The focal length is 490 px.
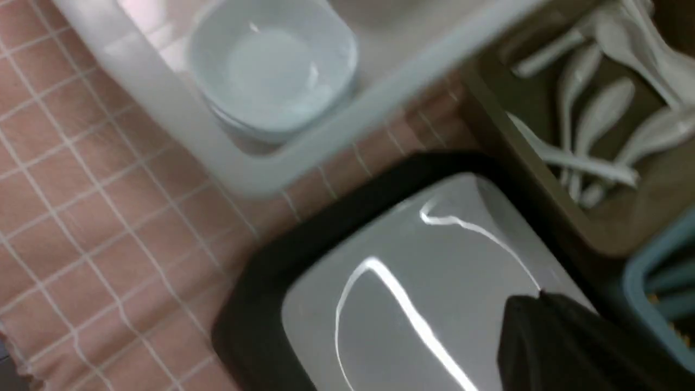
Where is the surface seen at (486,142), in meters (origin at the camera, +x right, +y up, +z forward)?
(0.115, 0.055, 0.440)

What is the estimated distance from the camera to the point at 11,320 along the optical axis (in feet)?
1.219

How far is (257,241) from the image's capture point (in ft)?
1.357

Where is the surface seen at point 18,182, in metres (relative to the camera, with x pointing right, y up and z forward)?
(-0.267, 0.017, 0.389)

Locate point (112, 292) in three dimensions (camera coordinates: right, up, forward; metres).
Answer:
(-0.192, -0.069, 0.388)

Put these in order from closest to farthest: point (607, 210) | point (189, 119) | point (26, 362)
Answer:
point (189, 119) → point (26, 362) → point (607, 210)

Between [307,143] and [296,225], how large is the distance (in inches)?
5.30

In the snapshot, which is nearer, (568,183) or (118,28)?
(118,28)

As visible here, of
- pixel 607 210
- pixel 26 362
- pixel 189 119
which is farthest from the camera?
pixel 607 210

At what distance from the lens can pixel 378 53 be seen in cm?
47.4

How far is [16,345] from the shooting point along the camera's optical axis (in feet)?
1.213

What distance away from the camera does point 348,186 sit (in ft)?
1.427

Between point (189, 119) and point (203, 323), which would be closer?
point (189, 119)

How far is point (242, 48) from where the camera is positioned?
1.353 feet

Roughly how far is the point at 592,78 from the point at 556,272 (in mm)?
199

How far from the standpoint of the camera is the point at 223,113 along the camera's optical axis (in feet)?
1.302

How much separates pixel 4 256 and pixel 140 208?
104 millimetres

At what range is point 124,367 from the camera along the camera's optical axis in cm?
38.5

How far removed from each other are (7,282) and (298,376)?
0.235 metres

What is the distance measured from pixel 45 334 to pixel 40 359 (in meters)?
0.019

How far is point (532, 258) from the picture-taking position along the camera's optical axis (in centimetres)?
46.4

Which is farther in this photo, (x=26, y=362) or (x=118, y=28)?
(x=26, y=362)

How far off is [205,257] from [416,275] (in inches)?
7.18
